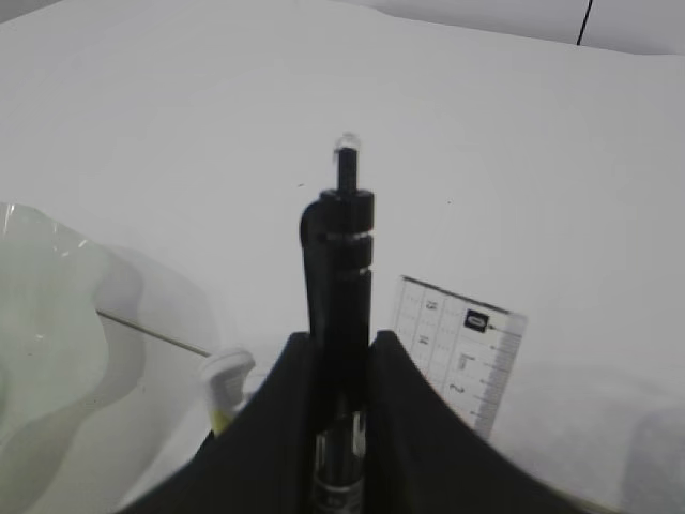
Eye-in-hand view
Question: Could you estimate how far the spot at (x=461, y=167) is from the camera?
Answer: 441 millimetres

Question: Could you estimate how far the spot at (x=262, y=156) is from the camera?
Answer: 452 millimetres

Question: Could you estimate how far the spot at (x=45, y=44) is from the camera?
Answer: 638 millimetres

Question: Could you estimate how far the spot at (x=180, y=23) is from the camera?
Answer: 693 millimetres

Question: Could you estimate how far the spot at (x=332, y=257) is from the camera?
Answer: 106 millimetres

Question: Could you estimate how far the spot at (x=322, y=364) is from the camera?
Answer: 113 millimetres

